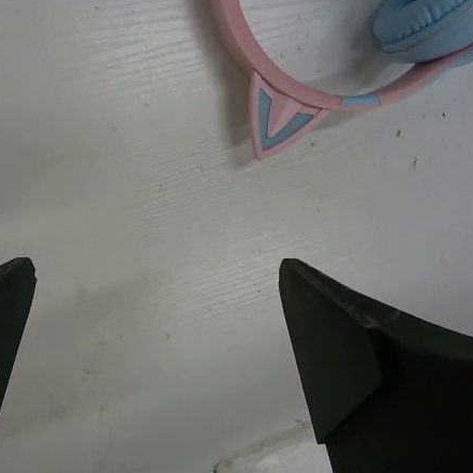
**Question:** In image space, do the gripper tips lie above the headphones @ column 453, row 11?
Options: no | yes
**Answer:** no

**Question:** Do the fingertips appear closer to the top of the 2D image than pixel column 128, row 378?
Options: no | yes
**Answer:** yes

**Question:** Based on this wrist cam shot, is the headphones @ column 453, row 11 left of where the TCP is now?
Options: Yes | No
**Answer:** No

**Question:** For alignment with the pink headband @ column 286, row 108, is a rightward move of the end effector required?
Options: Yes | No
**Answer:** Yes

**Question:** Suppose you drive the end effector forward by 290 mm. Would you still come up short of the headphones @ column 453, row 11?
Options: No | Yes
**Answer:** No

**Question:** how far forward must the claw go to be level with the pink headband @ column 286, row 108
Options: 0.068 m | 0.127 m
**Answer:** 0.127 m

